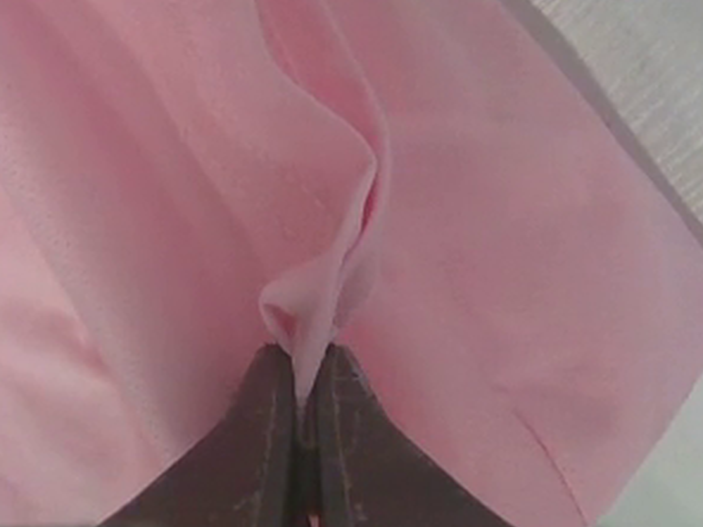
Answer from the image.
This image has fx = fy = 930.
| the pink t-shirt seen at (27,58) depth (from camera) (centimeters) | 19.3 |
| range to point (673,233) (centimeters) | 22.7 |
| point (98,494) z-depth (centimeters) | 27.1 |
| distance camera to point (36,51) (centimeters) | 19.3 |
